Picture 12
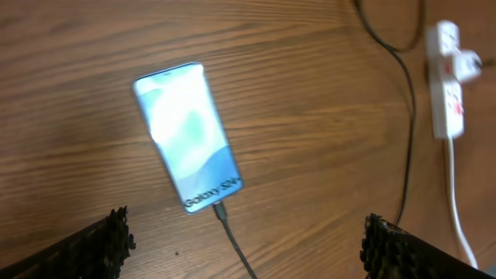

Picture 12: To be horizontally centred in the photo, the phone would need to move right.
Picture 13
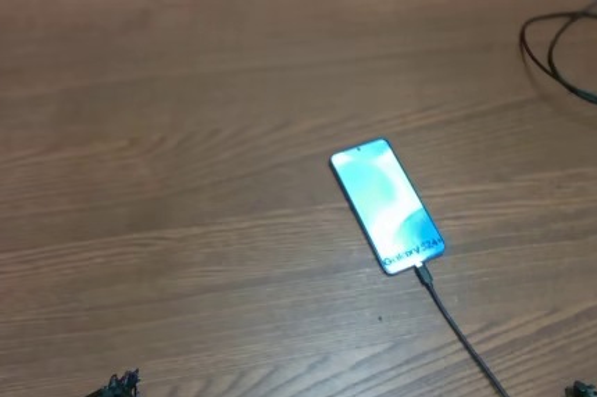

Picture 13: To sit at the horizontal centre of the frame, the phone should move left.
